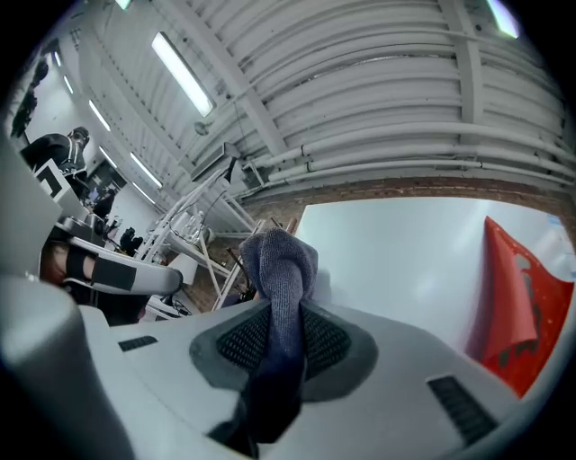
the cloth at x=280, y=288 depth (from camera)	7.9 cm
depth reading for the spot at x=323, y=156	112.6 cm
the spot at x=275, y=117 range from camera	119.4 cm
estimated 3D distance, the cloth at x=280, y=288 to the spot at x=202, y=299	146.7 cm
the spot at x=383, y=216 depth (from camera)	14.6 cm
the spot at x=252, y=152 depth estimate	165.2 cm
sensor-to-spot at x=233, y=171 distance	158.1 cm
